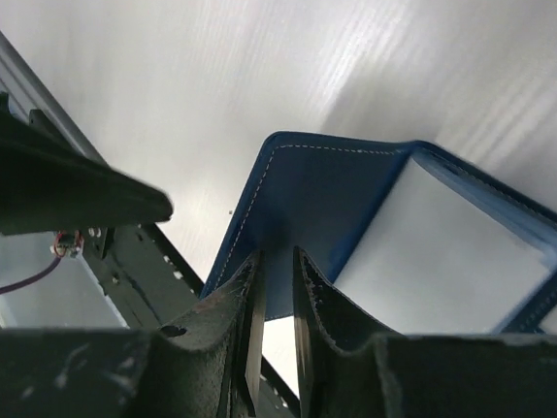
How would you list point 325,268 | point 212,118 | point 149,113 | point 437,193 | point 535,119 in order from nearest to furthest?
1. point 535,119
2. point 437,193
3. point 325,268
4. point 212,118
5. point 149,113

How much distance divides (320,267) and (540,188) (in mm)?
97

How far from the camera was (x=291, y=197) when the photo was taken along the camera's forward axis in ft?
0.440

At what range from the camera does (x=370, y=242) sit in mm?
188

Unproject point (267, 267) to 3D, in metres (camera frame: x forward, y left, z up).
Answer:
(0.151, 0.004, -0.023)

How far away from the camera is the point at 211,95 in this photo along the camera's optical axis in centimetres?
24.9

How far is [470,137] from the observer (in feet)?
0.491

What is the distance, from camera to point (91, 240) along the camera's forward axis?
0.405 meters

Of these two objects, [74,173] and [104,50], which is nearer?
[74,173]

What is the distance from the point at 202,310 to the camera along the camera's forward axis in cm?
8.8

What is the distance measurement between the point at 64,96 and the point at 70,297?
25.0 centimetres

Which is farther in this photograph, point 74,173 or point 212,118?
point 212,118

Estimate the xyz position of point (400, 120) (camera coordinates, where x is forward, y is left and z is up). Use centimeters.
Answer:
(16.8, -5.4, 3.9)

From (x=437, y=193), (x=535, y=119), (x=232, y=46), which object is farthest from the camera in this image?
(x=232, y=46)

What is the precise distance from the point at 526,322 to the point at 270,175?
120 mm

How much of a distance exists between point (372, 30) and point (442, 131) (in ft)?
0.184

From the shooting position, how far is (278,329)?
9.85 inches

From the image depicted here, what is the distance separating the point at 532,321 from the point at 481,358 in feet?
0.476

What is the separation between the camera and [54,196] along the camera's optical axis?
0.472 feet

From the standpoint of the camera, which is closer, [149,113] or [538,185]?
[538,185]

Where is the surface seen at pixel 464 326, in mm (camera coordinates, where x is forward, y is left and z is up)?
(166, -82, -52)

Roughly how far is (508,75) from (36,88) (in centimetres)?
48.1

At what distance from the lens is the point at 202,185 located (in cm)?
27.4
